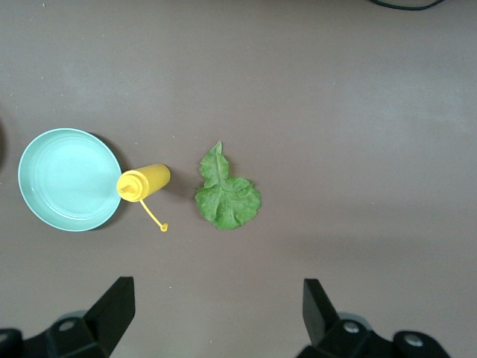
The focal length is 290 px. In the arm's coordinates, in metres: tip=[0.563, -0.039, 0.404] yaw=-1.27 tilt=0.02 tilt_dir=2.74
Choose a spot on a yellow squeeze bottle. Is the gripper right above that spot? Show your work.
Yellow squeeze bottle: at (145, 183)
Spot straight below the gripper: (235, 184)
Offset right in the image ≈ -0.130 m
Offset up in the image ≈ 0.023 m
Image right, in the arm's axes = (cos(yaw), sin(yaw)) = (cos(-1.27), sin(-1.27)) = (0.296, -0.955)
Image up, in the arm's axes = (-sin(yaw), cos(yaw)) = (0.955, 0.296)
Move = offset right × image right + offset up × image up = -0.130 × (0.296, -0.955) + 0.023 × (0.955, 0.296) = (-0.017, 0.131) m
New position = tip + move = (0.563, -0.039) + (-0.017, 0.131) = (0.546, 0.092) m
Distance to move = √((-0.017)² + 0.131²) = 0.132 m
Lined up (within 0.02 m)? 0.132 ≥ 0.02, so no
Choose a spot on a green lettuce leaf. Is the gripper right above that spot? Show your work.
Green lettuce leaf: at (227, 195)
Spot straight below the gripper: (235, 184)
Offset right in the image ≈ -0.015 m
Offset up in the image ≈ -0.022 m
Image right, in the arm's axes = (cos(yaw), sin(yaw)) = (cos(-1.27), sin(-1.27)) = (0.296, -0.955)
Image up, in the arm's axes = (-sin(yaw), cos(yaw)) = (0.955, 0.296)
Move = offset right × image right + offset up × image up = -0.015 × (0.296, -0.955) + (-0.022) × (0.955, 0.296) = (-0.025, 0.008) m
New position = tip + move = (0.563, -0.039) + (-0.025, 0.008) = (0.538, -0.031) m
Distance to move = √((-0.025)² + 0.008²) = 0.026 m
Lined up (within 0.02 m)? 0.026 ≥ 0.02, so no
